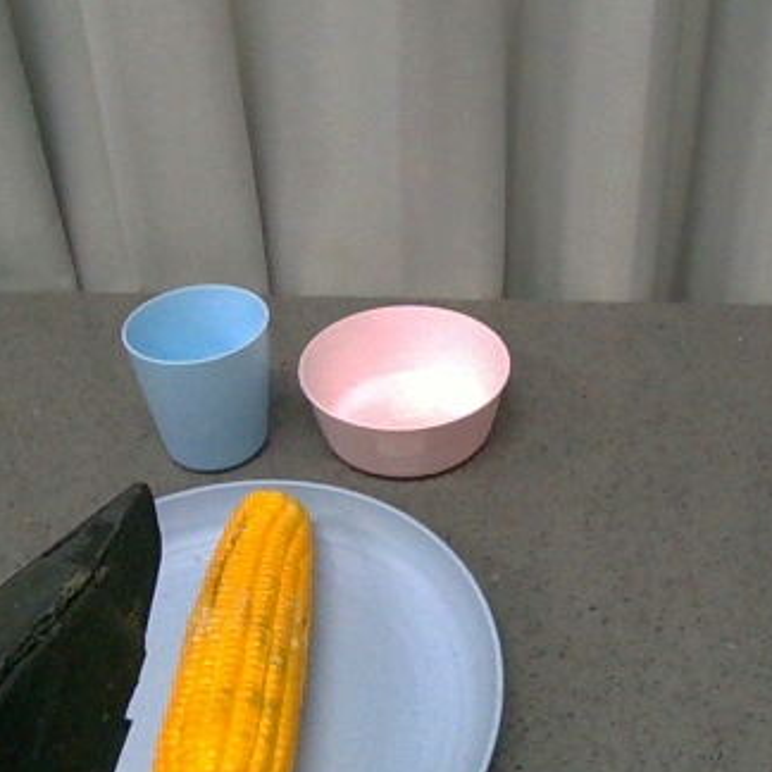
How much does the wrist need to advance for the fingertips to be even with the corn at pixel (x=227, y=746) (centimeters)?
12.8 centimeters
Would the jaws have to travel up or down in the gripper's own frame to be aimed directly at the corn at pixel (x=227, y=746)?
down
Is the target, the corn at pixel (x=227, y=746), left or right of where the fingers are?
left
